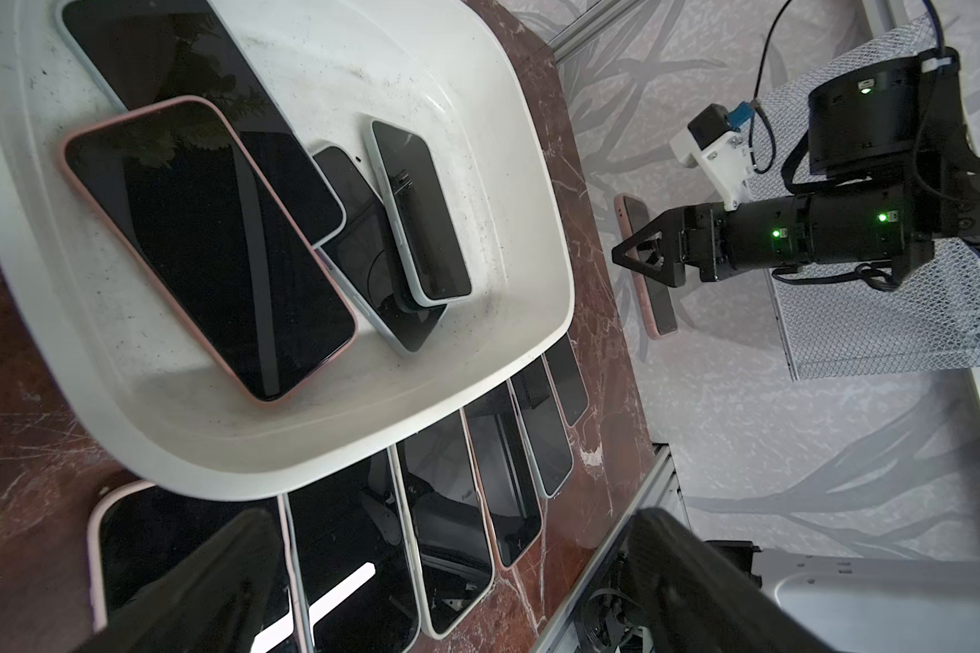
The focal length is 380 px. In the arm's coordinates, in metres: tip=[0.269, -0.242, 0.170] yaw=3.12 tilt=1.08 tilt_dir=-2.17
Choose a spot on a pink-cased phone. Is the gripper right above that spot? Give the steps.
Pink-cased phone: at (209, 244)
Where the gripper would land: (246, 498)
Gap right in the picture ≈ -0.043 m
Gap up in the picture ≈ 0.114 m
Picture right, in the arm's axes = (cos(yaw), sin(yaw)) = (cos(3.12), sin(3.12)) = (-1.000, 0.022)
Picture up, in the arm's axes = (-sin(yaw), cos(yaw)) = (-0.022, -1.000)
Move = gap right × picture right + gap up × picture up = -0.043 × (-1.000, 0.022) + 0.114 × (-0.022, -1.000) = (0.040, -0.115) m
Target = tip + move = (0.269, -0.242) + (0.040, -0.115) = (0.309, -0.357) m
Distance to move = √(0.040² + (-0.115)²) = 0.122 m
Lined up (within 0.02 m)? 0.122 ≥ 0.02, so no
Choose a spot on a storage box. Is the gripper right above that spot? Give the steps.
Storage box: at (497, 116)
Where the gripper would land: (246, 498)
Gap right in the picture ≈ 0.158 m
Gap up in the picture ≈ 0.319 m
Picture right, in the arm's axes = (cos(yaw), sin(yaw)) = (cos(3.12), sin(3.12)) = (-1.000, 0.022)
Picture up, in the arm's axes = (-sin(yaw), cos(yaw)) = (-0.022, -1.000)
Move = gap right × picture right + gap up × picture up = 0.158 × (-1.000, 0.022) + 0.319 × (-0.022, -1.000) = (-0.165, -0.316) m
Target = tip + move = (0.269, -0.242) + (-0.165, -0.316) = (0.104, -0.558) m
Distance to move = √((-0.165)² + (-0.316)²) = 0.356 m
Lined up (within 0.02 m)? 0.356 ≥ 0.02, so no
